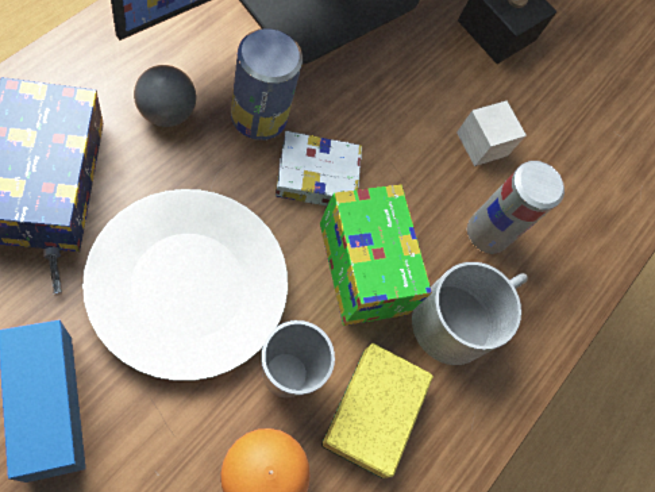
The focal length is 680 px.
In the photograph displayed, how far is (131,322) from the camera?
2.190 feet

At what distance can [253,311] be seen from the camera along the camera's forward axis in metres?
0.693

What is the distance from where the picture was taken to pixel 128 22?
68.1 cm

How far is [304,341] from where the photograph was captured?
0.652 metres

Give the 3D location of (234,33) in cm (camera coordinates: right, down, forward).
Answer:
(-11.4, -26.1, 82.5)

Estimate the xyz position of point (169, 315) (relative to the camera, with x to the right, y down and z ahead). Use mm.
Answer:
(-159, 70, 681)

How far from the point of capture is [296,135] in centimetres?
75.7

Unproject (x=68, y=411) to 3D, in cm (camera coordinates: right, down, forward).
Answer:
(-21.8, 13.9, 57.0)

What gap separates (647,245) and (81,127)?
0.665 meters

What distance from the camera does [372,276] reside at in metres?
0.655

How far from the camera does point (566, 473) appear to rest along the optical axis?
1.650 meters

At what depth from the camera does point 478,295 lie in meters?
0.743

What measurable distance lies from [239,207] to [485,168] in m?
0.309

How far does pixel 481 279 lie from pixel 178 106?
369 mm

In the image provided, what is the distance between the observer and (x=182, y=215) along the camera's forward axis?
2.344ft

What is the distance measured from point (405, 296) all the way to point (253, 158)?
24.6cm

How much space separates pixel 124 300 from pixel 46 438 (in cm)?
15.8
